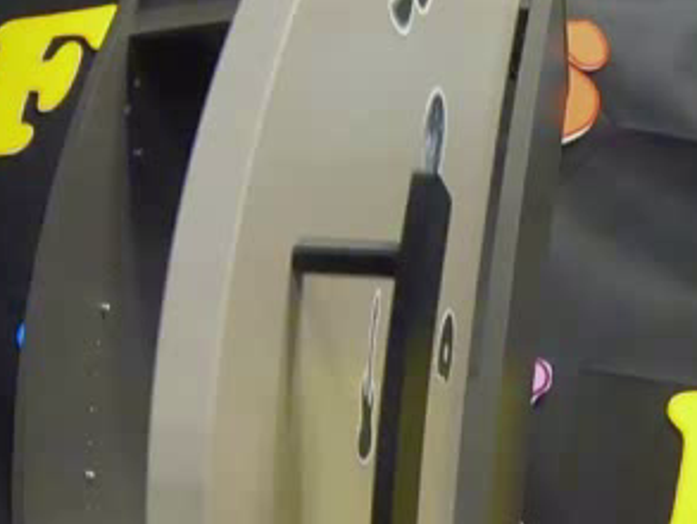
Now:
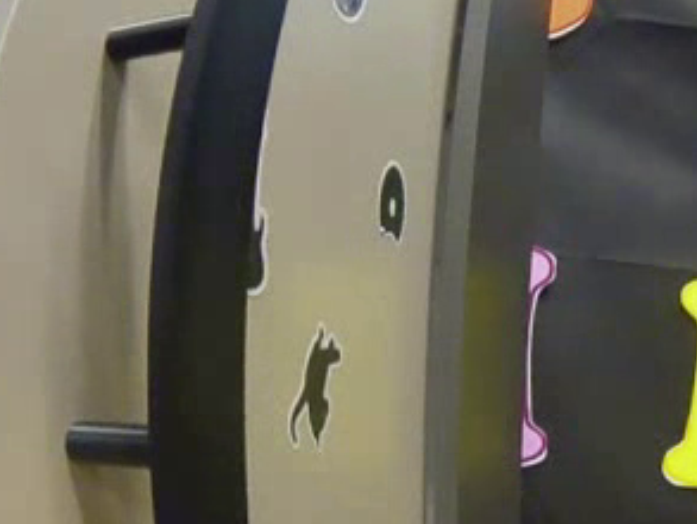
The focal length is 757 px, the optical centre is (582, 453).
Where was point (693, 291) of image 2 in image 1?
[679, 403]
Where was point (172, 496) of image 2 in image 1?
out of view
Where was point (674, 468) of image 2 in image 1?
out of view
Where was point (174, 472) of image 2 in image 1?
out of view
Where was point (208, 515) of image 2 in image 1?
out of view
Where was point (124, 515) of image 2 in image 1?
out of view
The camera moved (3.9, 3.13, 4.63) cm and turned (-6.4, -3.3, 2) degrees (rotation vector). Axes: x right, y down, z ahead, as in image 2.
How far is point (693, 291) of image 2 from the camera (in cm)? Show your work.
Match in image 1: (679, 403)
Lens distortion: too large to triangulate
Estimated depth: about 85.7 cm
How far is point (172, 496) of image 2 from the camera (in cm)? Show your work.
Match in image 1: out of view, so can't triangulate
Estimated depth: about 12.5 cm
